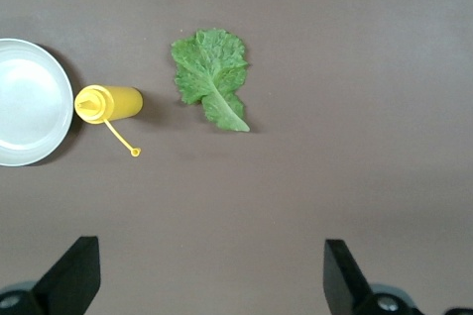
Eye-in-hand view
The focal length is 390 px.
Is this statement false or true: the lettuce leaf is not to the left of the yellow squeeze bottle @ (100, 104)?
True.
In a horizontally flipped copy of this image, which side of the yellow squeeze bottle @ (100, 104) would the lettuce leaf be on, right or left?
Left.
